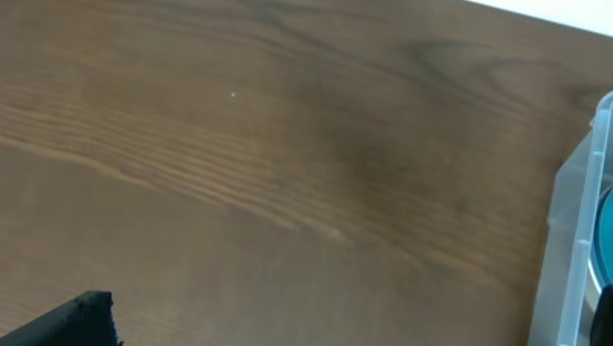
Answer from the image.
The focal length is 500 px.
Input: how far away is pixel (207, 63) from the camera in this shot
Use a full sentence.
Output: Pixel (207, 63) lies at roughly 23.5 inches from the camera.
Input: Along the viewing direction, how far away is pixel (201, 195)? Use a full sentence.
Output: In this image, the depth of pixel (201, 195) is roughly 21.1 inches.
Input: For this image, is the camera closer to pixel (572, 218) or not, when compared with pixel (141, 271)? (Y/N)
Output: Y
Input: Judging from the image, how far is pixel (201, 195) from pixel (98, 205)? Use a full sentence.
Output: Pixel (201, 195) and pixel (98, 205) are 4.1 inches apart.
Input: please estimate depth for pixel (492, 158)
Use a full sentence.
Output: Pixel (492, 158) is at a depth of 21.5 inches.
Input: How far off is pixel (141, 271) from pixel (492, 158)? Use a full sentence.
Output: A straight line from pixel (492, 158) to pixel (141, 271) would be 15.4 inches long.
Input: Tell me the distance between pixel (512, 196) and pixel (207, 63). Use a full sentence.
Output: Measured in 3D, the distance from pixel (512, 196) to pixel (207, 63) is 15.1 inches.
